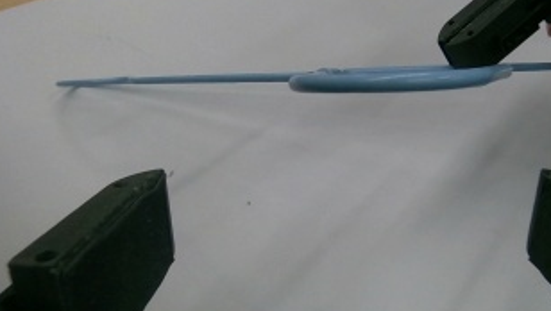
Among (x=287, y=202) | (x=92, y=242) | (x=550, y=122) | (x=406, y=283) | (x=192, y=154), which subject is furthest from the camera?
(x=550, y=122)

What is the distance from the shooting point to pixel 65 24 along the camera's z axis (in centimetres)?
35.9

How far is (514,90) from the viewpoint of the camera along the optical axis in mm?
310

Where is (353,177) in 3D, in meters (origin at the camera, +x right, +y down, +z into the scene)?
(0.051, 0.015, 0.250)

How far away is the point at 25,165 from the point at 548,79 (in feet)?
1.33

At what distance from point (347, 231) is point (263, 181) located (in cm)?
6.2

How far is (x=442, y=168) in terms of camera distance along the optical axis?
0.834 ft

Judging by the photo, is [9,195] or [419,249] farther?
[9,195]

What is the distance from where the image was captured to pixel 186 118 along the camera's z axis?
0.28m

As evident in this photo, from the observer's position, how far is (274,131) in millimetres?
277

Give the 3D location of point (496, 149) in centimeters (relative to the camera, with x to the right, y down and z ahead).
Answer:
(16.0, -0.5, 26.7)

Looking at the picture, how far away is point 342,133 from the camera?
0.28 meters

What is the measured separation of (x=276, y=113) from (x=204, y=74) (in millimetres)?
72

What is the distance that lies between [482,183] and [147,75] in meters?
0.26

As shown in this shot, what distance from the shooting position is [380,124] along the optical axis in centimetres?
28.2

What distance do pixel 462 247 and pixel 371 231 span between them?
0.05 meters

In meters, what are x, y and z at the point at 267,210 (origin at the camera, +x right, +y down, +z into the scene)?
(-0.004, 0.033, 0.234)

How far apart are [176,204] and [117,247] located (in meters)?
0.17

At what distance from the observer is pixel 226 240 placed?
0.22 m

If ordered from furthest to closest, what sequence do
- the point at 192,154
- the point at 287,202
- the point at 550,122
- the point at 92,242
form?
the point at 550,122 > the point at 192,154 > the point at 287,202 > the point at 92,242

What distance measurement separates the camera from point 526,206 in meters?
0.23

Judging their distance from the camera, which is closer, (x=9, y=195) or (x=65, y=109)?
(x=9, y=195)

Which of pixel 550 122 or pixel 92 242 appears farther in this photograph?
pixel 550 122
